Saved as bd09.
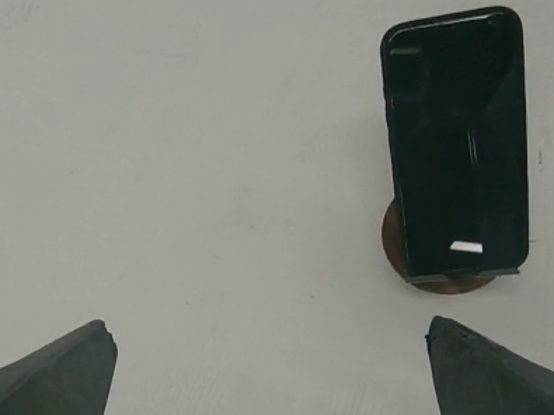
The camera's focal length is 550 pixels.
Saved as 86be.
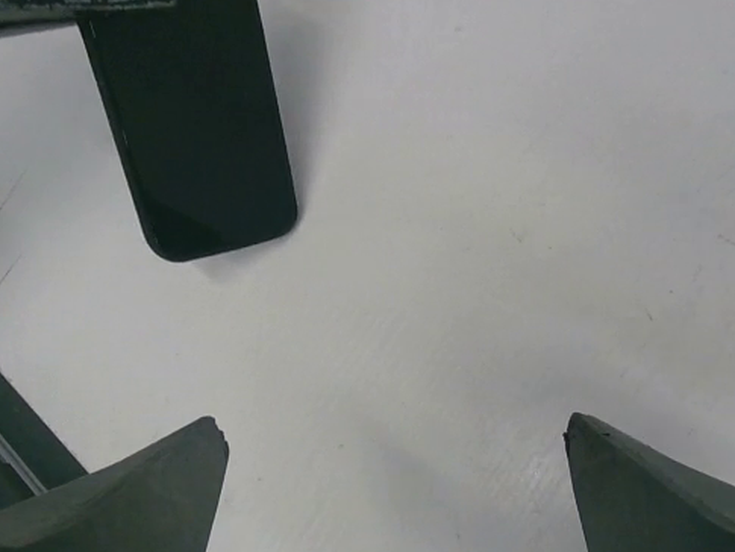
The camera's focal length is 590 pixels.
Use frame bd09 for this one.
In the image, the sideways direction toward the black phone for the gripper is right.
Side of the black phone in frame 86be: left.
